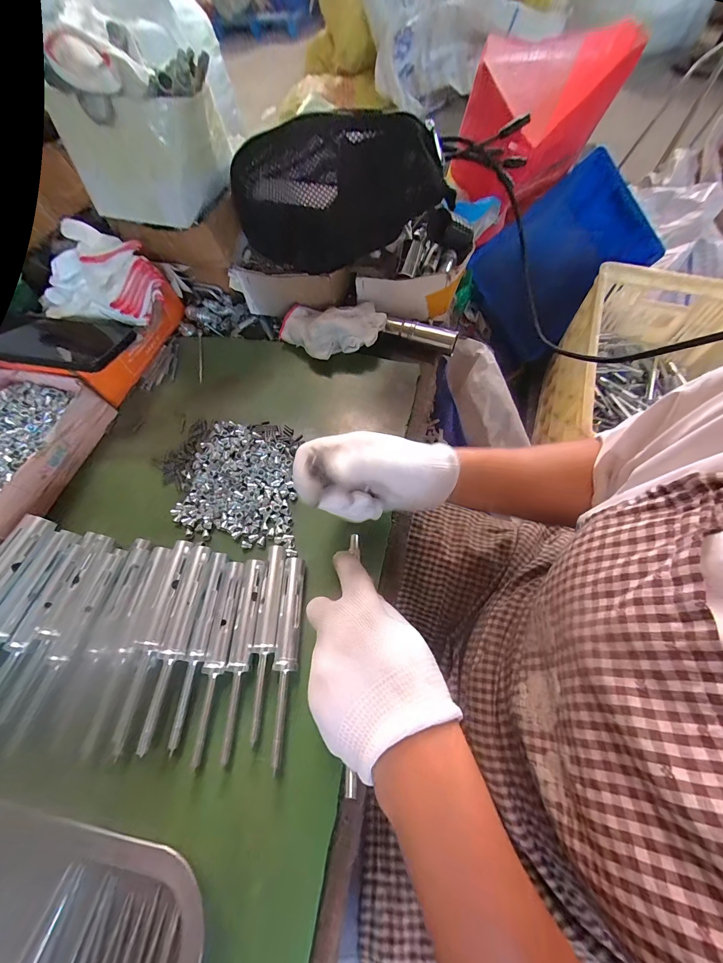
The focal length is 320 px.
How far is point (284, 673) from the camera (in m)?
0.249
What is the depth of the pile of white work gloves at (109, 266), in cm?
38.8
